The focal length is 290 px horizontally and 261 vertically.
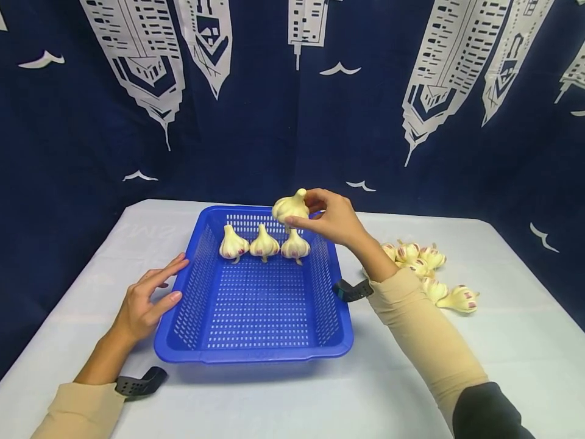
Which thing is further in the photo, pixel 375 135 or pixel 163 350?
pixel 375 135

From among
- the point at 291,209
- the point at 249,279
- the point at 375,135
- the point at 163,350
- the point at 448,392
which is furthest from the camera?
the point at 375,135

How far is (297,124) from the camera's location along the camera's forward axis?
64.2 centimetres

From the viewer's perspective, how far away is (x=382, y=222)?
794mm

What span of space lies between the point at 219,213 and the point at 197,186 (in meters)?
0.207

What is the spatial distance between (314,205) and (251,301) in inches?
9.35

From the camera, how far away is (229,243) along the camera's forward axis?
0.606 m

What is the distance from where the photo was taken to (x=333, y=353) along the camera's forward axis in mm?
390

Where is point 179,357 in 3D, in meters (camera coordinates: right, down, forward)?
(-0.141, 0.192, 0.375)

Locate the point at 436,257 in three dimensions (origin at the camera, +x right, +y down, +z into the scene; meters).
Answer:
(0.320, 0.094, 0.624)

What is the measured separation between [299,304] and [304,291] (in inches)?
1.39

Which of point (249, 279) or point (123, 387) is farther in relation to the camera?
point (249, 279)

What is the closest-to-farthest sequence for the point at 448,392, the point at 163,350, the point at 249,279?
the point at 448,392
the point at 163,350
the point at 249,279

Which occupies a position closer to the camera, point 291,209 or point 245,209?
point 291,209

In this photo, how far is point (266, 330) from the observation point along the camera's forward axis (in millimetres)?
513

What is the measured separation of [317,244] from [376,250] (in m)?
0.239

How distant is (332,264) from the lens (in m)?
0.530

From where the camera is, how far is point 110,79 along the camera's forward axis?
0.560 m

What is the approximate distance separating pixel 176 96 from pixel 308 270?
473mm

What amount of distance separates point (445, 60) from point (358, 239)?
448mm

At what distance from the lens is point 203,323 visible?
1.665 ft

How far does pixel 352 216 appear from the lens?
1.409ft

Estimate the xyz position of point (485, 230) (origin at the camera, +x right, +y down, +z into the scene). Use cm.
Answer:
(55.0, 3.5, 78.7)
